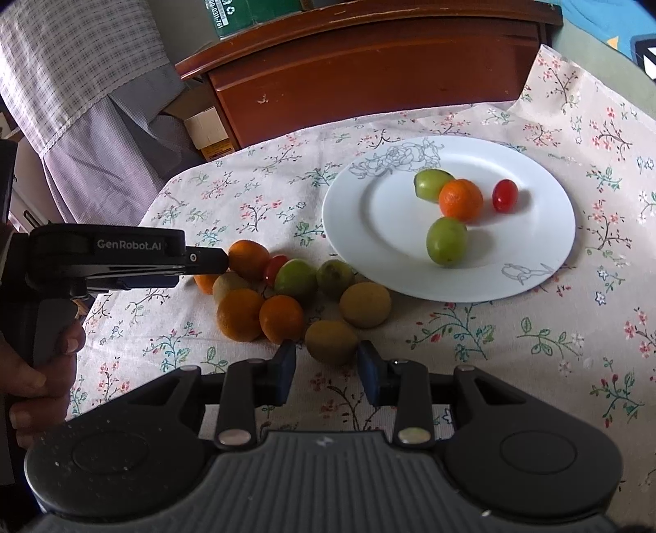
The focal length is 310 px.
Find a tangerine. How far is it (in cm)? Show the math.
Pixel: (238, 313)
Edges: (237, 341), (242, 288)
Apparent size = √((242 − 237)² + (341 − 288)²) = 53 px
Real size ≈ 3.3 cm
Depth = focal length × real size ÷ apparent size = 310 × 3.3 ÷ 53 = 19.3 cm
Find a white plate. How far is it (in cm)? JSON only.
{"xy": [376, 224], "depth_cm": 23.1}
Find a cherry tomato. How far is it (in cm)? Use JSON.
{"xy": [504, 195], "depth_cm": 19.4}
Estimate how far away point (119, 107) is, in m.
0.413
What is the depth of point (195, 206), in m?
0.350
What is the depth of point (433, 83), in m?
0.304
